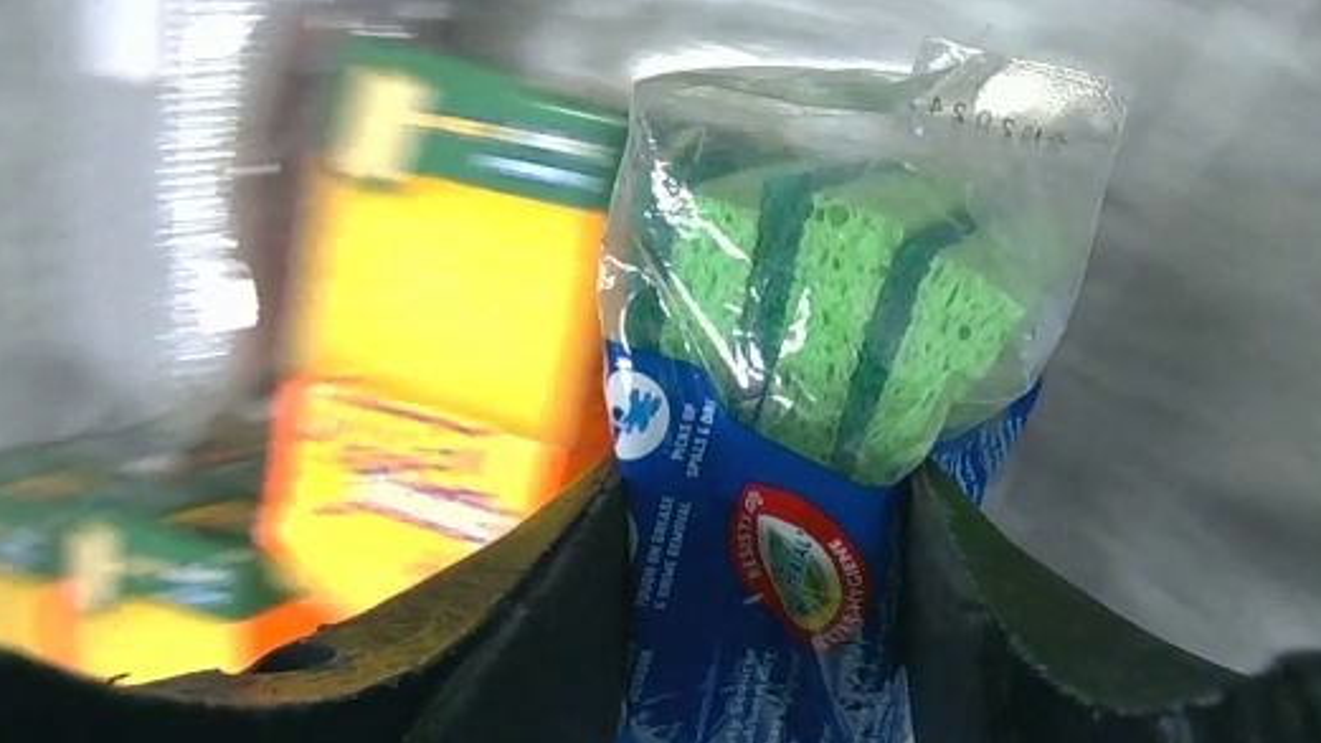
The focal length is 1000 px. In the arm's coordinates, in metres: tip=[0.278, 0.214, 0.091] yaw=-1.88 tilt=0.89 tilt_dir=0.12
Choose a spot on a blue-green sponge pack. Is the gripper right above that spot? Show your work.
Blue-green sponge pack: at (848, 252)
Where the gripper would land: (767, 478)
Offset right in the picture ≈ 0.021 m
Offset up in the picture ≈ 0.033 m
Picture right, in the arm's axes = (cos(yaw), sin(yaw)) = (cos(-1.88), sin(-1.88)) = (-0.304, -0.953)
Picture up, in the arm's axes = (-sin(yaw), cos(yaw)) = (0.953, -0.304)
Move = offset right · picture right + offset up · picture up = 0.021 · (-0.304, -0.953) + 0.033 · (0.953, -0.304) = (0.025, -0.030) m
Goal = tip + move = (0.278, 0.214) + (0.025, -0.030) = (0.303, 0.184) m
Length of the move = √(0.025² + (-0.030)²) = 0.039 m
Lined up (within 0.02 m)? 0.039 ≥ 0.02, so no
